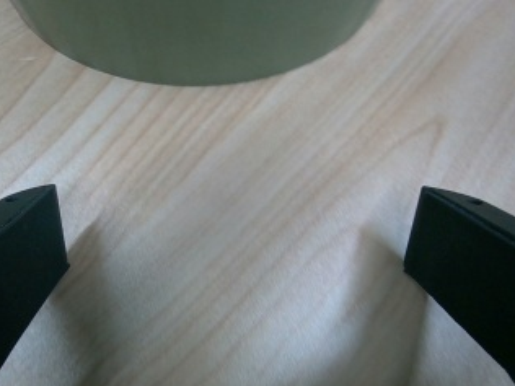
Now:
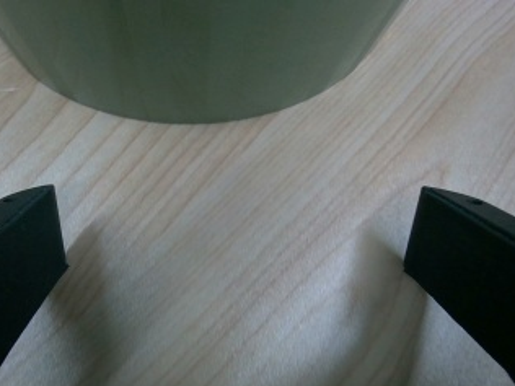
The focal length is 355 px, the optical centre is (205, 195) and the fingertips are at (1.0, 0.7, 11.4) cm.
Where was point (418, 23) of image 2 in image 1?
out of view
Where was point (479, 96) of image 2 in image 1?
[473, 57]
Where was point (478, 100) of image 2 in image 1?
[471, 60]
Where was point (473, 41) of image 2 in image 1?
[466, 7]
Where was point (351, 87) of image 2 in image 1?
[352, 50]
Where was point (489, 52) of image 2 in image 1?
[481, 17]
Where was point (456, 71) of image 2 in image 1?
[450, 34]
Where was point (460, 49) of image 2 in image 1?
[454, 15]
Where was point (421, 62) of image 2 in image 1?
[417, 27]
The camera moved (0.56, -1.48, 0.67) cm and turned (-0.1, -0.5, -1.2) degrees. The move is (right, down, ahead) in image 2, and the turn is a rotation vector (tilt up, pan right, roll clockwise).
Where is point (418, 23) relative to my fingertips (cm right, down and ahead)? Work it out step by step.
Match in image 1: out of view, so can't triangulate
Depth by eye ≈ 13.3 cm
Right of the camera = (x - centre x) * depth / focal length = (418 - 205) * 13.3 / 355 = 8.0 cm
Down from the camera = (y - centre y) * depth / focal length = (23 - 195) * 13.3 / 355 = -6.4 cm
From the fingertips = (right, down, depth) - fingertips = (8.0, -6.4, 13.3) - (1.0, 0.7, 11.4) = (7.0, -7.1, 1.9) cm
Between the fingers? no
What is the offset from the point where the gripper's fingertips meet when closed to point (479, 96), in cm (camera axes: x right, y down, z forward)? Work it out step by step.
Match in image 1: (473, 57)
Lens distortion: small
Without the rotation = (473, 57) rotated by (0.1, 0.5, 1.2) degrees = (481, 61)
Parallax in y = 61 - 96 = -35 px
Pixels from centre = 61 - 195 = -134 px
Depth = (focal length * move down - pixels from centre * move ahead) / parallax = (355 * (-1.48) - (-134) * 0.67) / (-35) = (-525.4 - (-89.78)) / (-35) = -435.62 / (-35) = 12.4 cm
Right of the camera = (x - centre x) * depth / focal length = (479 - 205) * 12.4 / 355 = 9.6 cm
Down from the camera = (y - centre y) * depth / focal length = (96 - 195) * 12.4 / 355 = -3.5 cm
From the fingertips = (right, down, depth) - fingertips = (9.6, -3.5, 12.4) - (1.0, 0.7, 11.4) = (8.6, -4.2, 1.0) cm
Between the fingers? no
